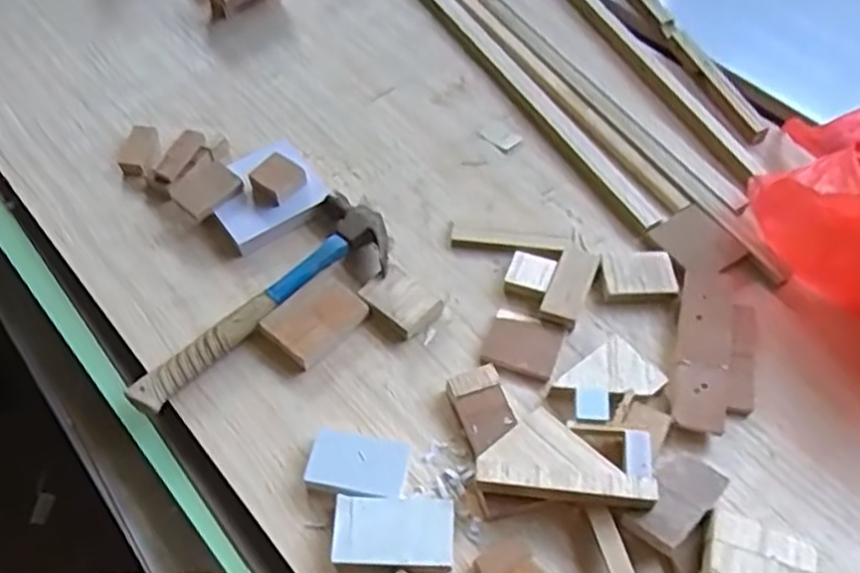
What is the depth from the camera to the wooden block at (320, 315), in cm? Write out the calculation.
Edges: (273, 354), (352, 287)
True span parallel to the image plane ≈ 9.5 cm
Apparent span = √((352 − 273)² + (354 − 287)²) = 104 px
Focal length ≈ 730 px
Distance from the camera = focal length × true span / apparent span = 730 × 9.5 / 104 = 66.7 cm
